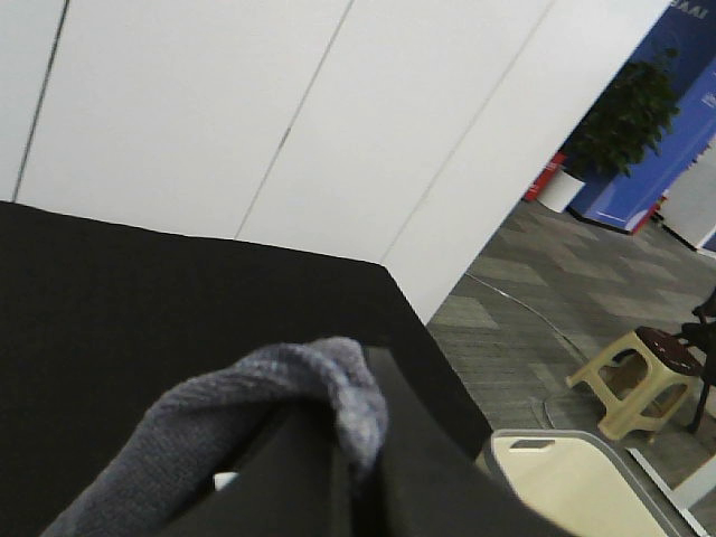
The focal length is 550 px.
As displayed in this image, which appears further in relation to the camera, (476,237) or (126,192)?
(476,237)

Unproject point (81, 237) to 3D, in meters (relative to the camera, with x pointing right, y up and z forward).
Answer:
(-0.466, 0.011, 0.943)

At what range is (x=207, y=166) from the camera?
3.449 feet

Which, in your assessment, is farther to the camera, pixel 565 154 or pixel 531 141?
pixel 565 154

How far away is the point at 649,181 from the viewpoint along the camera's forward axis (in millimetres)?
5663

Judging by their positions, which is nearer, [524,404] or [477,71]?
[477,71]

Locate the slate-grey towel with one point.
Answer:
(248, 382)

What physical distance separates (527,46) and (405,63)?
29.4 cm

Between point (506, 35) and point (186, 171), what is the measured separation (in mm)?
699

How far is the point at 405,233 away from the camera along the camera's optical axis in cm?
141.3

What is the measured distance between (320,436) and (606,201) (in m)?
6.136

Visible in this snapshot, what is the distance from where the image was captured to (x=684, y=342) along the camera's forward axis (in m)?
3.262

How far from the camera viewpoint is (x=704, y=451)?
112.50 inches

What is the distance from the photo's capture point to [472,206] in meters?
1.471

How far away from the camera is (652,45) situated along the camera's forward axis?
4.752 meters

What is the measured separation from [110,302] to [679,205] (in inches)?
282.27

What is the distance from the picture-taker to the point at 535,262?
4.057m

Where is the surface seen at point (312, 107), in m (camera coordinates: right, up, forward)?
(-0.083, 0.262, 1.065)
